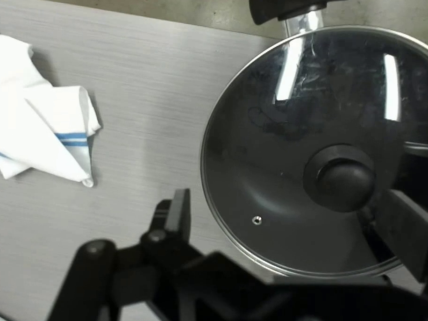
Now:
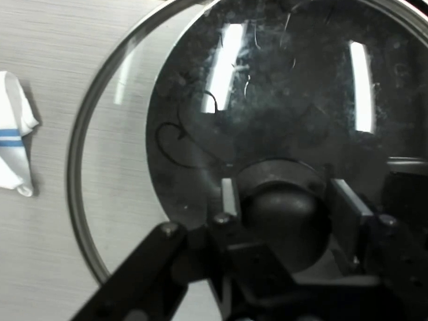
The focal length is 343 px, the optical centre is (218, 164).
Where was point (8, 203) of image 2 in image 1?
[71, 191]
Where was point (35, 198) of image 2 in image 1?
[94, 188]
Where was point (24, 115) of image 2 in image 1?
[90, 121]
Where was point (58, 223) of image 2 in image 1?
[113, 209]
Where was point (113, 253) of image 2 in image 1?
hidden
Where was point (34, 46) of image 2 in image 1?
[99, 61]
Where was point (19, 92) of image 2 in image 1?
[88, 102]
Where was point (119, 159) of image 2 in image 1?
[168, 159]
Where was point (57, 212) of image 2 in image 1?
[113, 201]
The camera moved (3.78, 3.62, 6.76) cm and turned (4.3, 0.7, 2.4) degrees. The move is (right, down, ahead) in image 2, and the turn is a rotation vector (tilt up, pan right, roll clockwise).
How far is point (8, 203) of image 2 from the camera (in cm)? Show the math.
Same point in image 1: (71, 191)
Lens distortion: small
Without the rotation = (71, 191) rotated by (-4.3, -0.7, -2.4) degrees = (66, 224)
Disparity in x = 66 - 8 = 58 px
Pixels from centre = 66 - 218 = -152 px
Depth = (focal length · move right - pixels from centre · move ahead) / disparity = (343 · 3.78 - (-152) · 6.76) / 58 = (1296.54 - (-1027.52)) / 58 = 2324.06 / 58 = 40.1 cm
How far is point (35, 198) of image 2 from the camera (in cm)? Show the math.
Same point in image 1: (94, 188)
Lens distortion: small
Without the rotation = (94, 188) rotated by (-4.3, -0.7, -2.4) degrees = (90, 220)
Disparity in x = 90 - 35 = 55 px
Pixels from centre = 90 - 218 = -128 px
Depth = (focal length · move right - pixels from centre · move ahead) / disparity = (343 · 3.78 - (-128) · 6.76) / 55 = (1296.54 - (-865.28)) / 55 = 2161.82 / 55 = 39.3 cm
